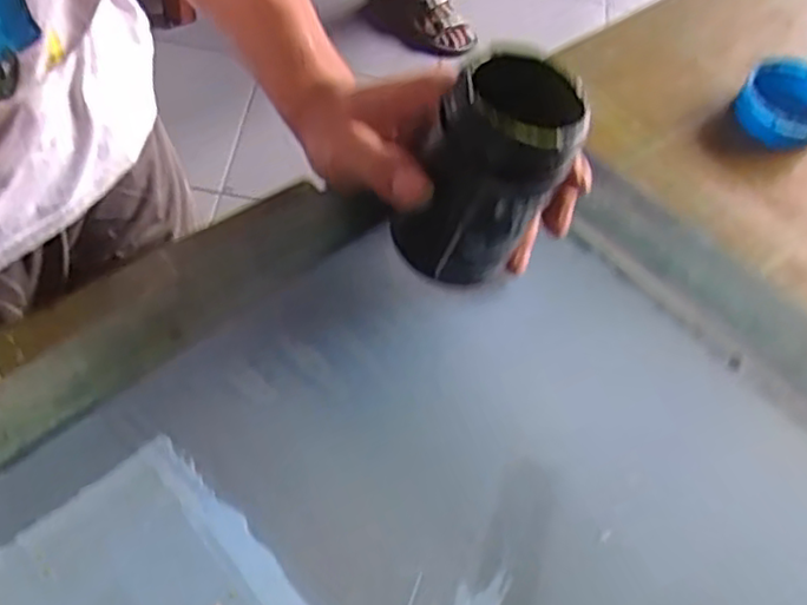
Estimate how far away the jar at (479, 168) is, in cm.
34.2
